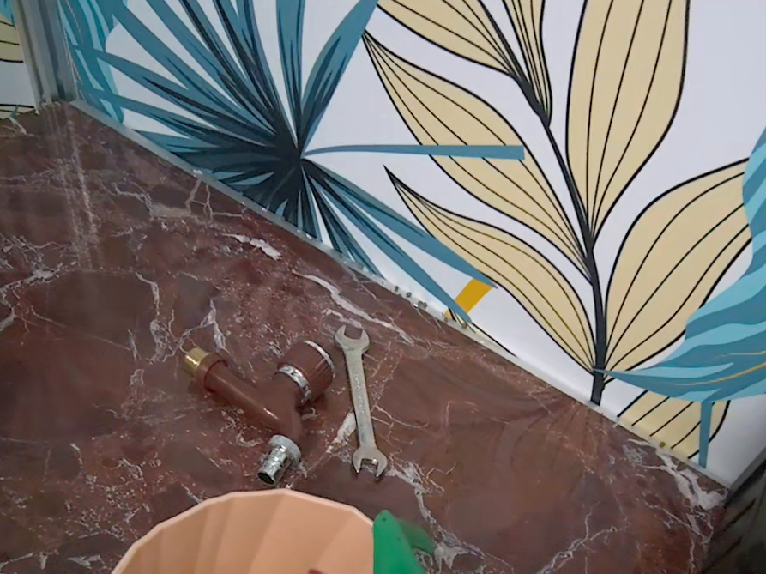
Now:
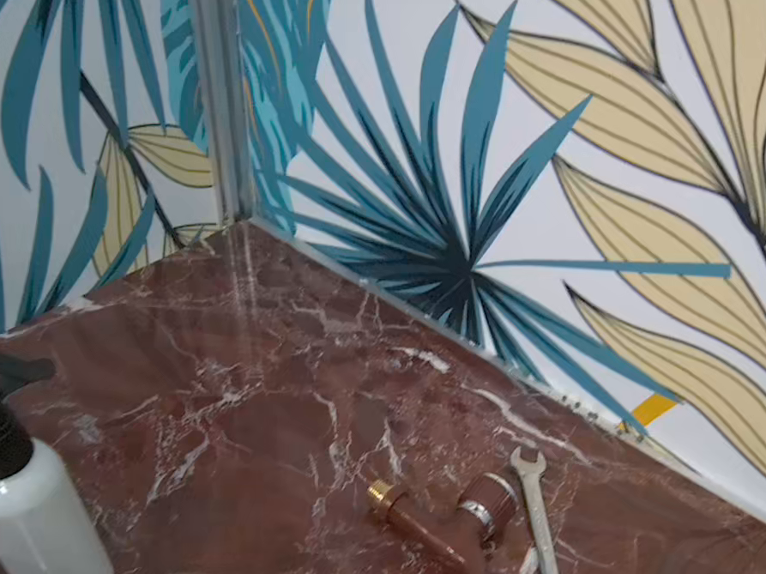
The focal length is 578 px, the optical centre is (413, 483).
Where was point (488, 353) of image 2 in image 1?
[324, 246]
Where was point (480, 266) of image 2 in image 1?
[308, 153]
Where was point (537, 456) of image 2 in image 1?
[361, 334]
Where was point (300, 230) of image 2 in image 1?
[128, 116]
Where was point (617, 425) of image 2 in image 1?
[444, 313]
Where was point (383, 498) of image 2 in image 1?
[199, 364]
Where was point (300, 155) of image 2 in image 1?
[118, 29]
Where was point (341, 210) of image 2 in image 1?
[167, 93]
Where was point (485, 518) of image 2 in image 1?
[302, 382]
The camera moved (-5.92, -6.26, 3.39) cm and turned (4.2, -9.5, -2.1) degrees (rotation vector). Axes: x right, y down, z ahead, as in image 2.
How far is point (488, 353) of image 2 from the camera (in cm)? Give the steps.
Same point in image 1: (324, 246)
Lens distortion: small, but non-square pixels can throw off triangulation
Depth by eye ≈ 58.8 cm
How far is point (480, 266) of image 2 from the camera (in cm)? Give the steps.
Same point in image 1: (308, 153)
Lens distortion: small, but non-square pixels can throw off triangulation
Depth by eye ≈ 54.2 cm
